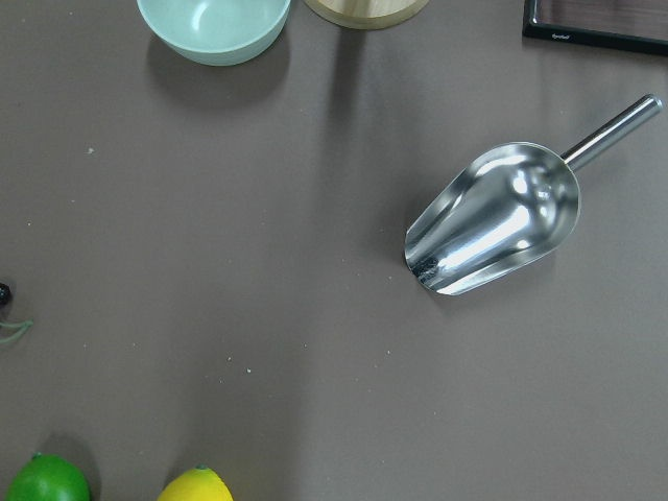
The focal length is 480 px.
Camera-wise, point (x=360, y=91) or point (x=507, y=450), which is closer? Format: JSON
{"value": "point (x=507, y=450)"}
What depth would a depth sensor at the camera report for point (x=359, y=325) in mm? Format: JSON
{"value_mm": 411}
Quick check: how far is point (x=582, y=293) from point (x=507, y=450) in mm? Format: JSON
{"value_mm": 147}
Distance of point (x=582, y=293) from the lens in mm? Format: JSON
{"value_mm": 415}
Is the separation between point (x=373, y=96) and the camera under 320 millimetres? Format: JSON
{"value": false}
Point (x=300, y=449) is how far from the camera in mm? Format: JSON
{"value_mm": 393}
